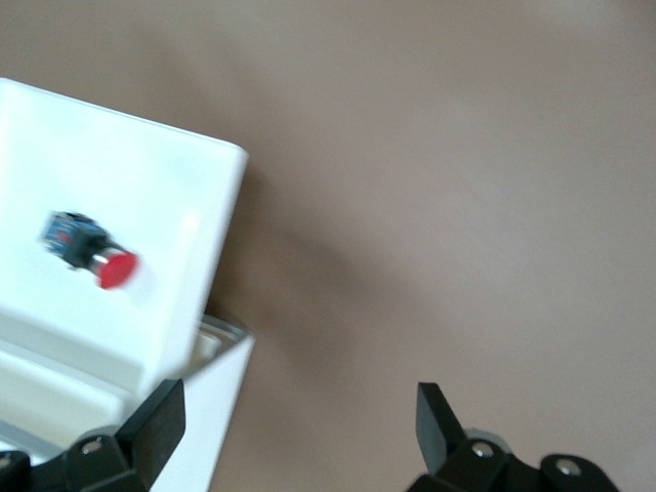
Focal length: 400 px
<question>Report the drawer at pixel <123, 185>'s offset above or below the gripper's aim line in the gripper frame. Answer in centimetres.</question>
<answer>You'd move 9.3 cm up.</answer>
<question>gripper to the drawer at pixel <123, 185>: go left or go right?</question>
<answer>Left, I think.</answer>
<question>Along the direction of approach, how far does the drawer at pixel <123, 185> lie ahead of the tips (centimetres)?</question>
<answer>Estimated 20.6 cm.</answer>
